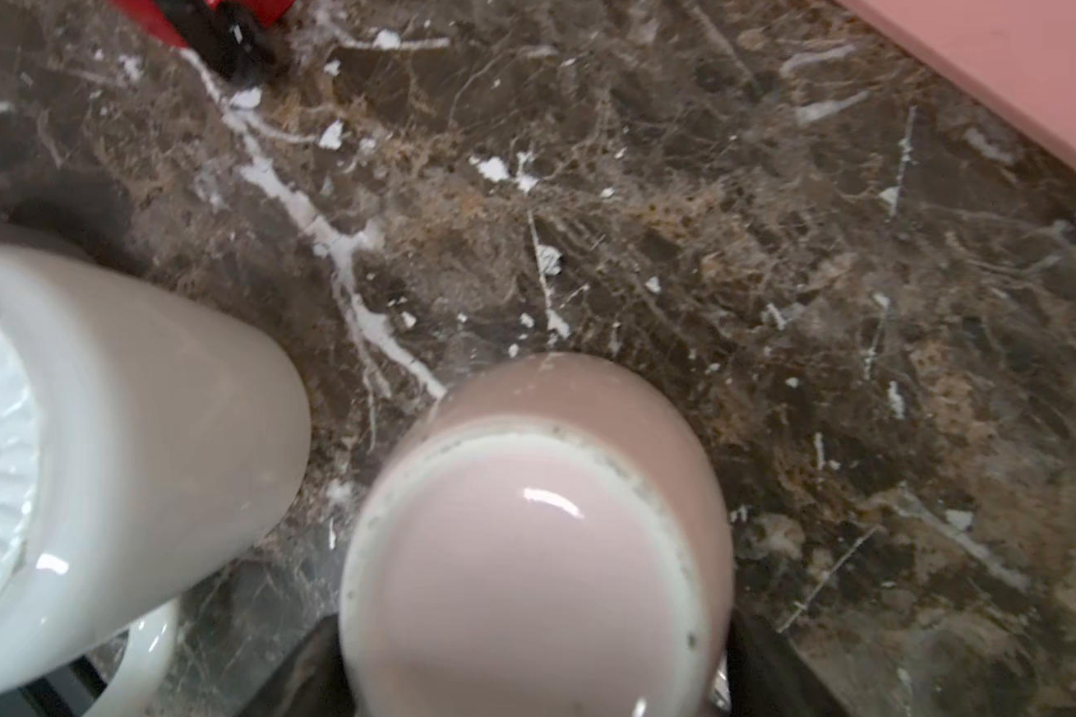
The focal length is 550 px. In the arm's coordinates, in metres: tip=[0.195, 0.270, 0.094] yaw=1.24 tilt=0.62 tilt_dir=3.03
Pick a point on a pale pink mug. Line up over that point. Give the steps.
Pale pink mug: at (535, 589)
Where the gripper would land: (536, 642)
Gap right in the image ≈ 0.002 m
Gap up in the image ≈ 0.013 m
Image right, in the arm's axes = (cos(yaw), sin(yaw)) = (cos(1.24), sin(1.24)) = (0.325, 0.946)
Image up, in the arm's axes = (-sin(yaw), cos(yaw)) = (-0.946, 0.325)
Move = gap right · image right + gap up · image up = 0.002 · (0.325, 0.946) + 0.013 · (-0.946, 0.325) = (-0.012, 0.006) m
Target = tip + move = (0.195, 0.270) + (-0.012, 0.006) = (0.183, 0.276) m
Length of the move = √((-0.012)² + 0.006²) = 0.013 m
Already lined up (within 0.02 m)? 0.013 < 0.02, so yes
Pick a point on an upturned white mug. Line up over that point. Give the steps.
Upturned white mug: at (9, 454)
Where the gripper would land: (536, 642)
Gap right in the image ≈ -0.105 m
Gap up in the image ≈ 0.029 m
Image right, in the arm's axes = (cos(yaw), sin(yaw)) = (cos(1.24), sin(1.24)) = (0.325, 0.946)
Image up, in the arm's axes = (-sin(yaw), cos(yaw)) = (-0.946, 0.325)
Move = gap right · image right + gap up · image up = -0.105 · (0.325, 0.946) + 0.029 · (-0.946, 0.325) = (-0.062, -0.090) m
Target = tip + move = (0.195, 0.270) + (-0.062, -0.090) = (0.133, 0.180) m
Length of the move = √((-0.062)² + (-0.090)²) = 0.109 m
Already lined up (within 0.02 m)? 0.109 ≥ 0.02, so no
